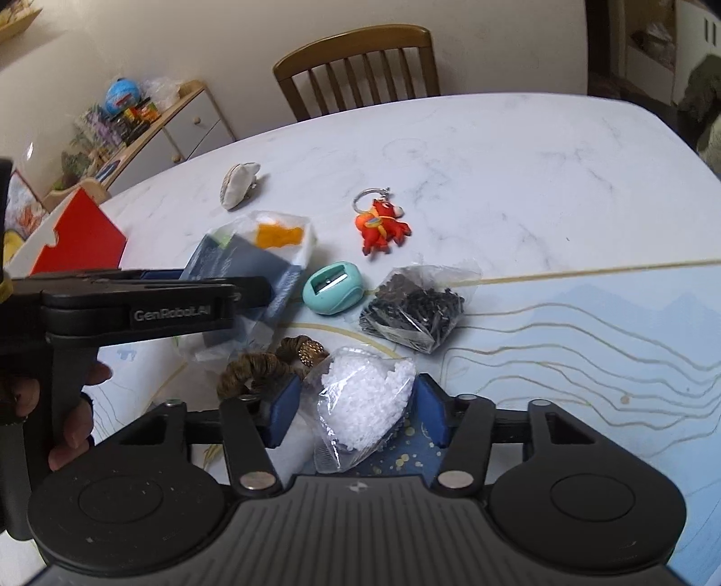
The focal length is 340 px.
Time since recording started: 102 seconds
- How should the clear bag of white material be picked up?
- Grip it gently around its middle so that the thin plastic doesn't tear.
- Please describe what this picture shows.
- A hand-held gripper is over a table with a white and blue surface, where several small items and clear plastic bags are laid out, with a wooden chair behind.
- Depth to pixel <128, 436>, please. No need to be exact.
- 6 centimetres.
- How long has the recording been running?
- 102 seconds
